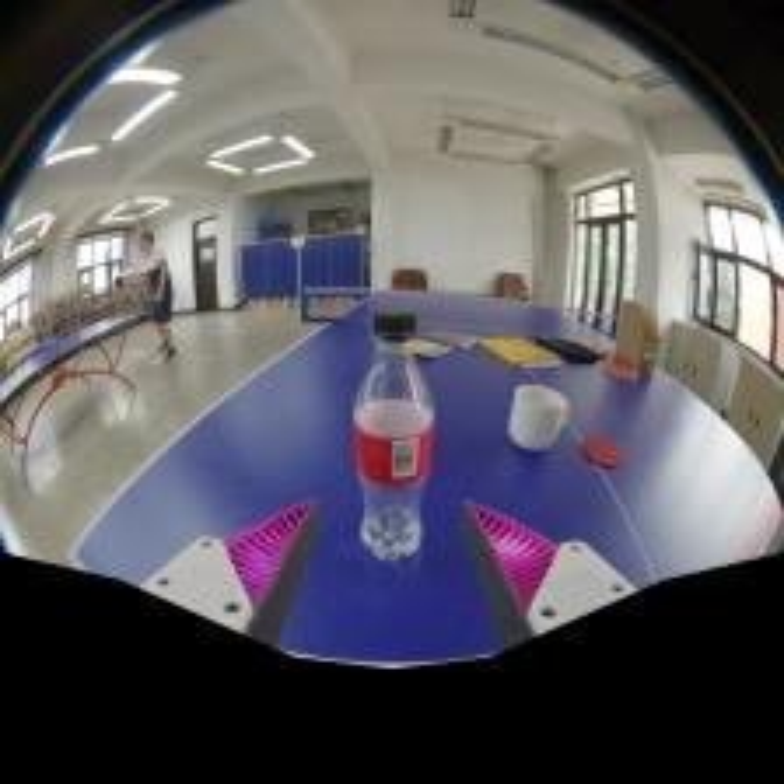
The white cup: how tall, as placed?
It stands 8.9 centimeters high.
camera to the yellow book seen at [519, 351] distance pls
I'd say 98.0 centimeters.
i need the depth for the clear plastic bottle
21.5 centimeters.
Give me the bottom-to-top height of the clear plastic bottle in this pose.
It stands 24.2 centimeters high.
